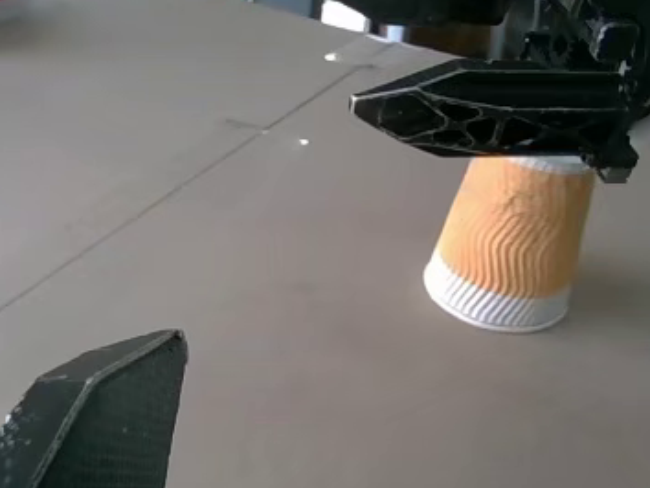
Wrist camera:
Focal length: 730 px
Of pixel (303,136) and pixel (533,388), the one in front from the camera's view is pixel (533,388).
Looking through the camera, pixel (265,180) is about eighteen inches away.
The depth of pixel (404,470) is eleven inches.
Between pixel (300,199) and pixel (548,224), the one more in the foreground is pixel (548,224).
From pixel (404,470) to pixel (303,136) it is twelve inches.
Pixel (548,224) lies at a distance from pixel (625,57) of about five inches.
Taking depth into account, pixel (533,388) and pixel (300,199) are seven inches apart.
